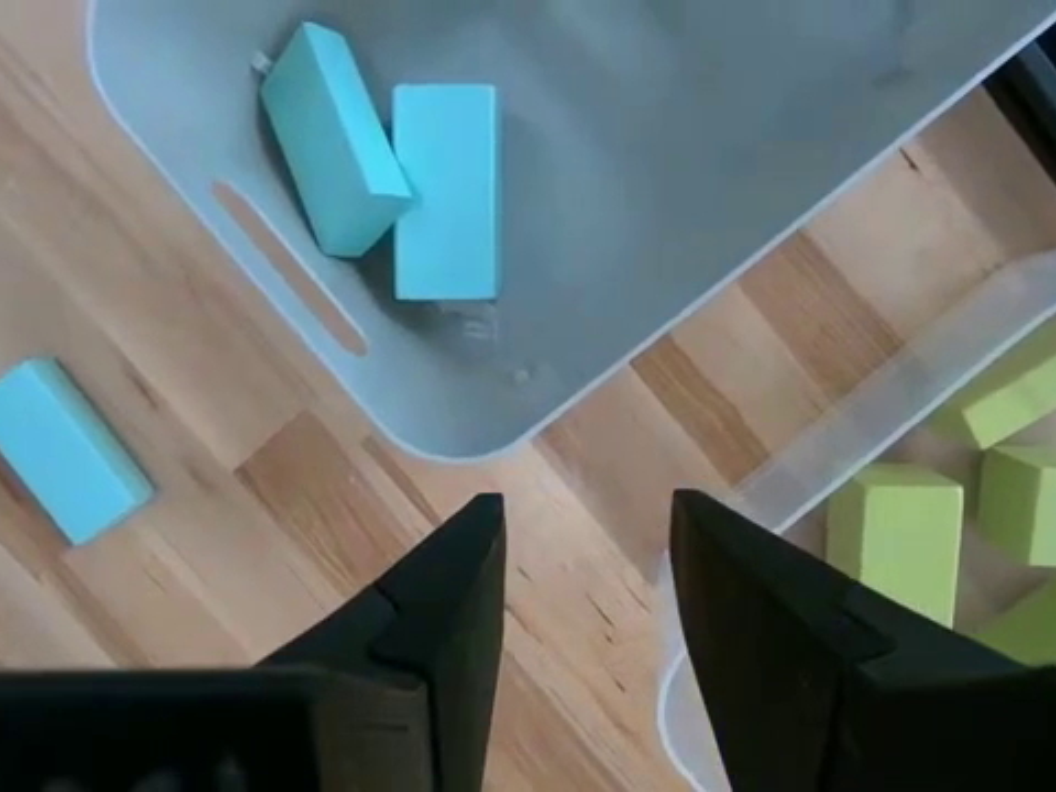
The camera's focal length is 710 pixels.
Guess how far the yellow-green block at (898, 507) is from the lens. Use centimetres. ~21.2 cm
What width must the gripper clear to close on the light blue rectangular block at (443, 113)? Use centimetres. ~2.4 cm
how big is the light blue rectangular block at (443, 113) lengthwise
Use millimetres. ~60 mm
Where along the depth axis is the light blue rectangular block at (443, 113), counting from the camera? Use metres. ~0.201 m
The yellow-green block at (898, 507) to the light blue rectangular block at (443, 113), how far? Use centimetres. ~17.7 cm
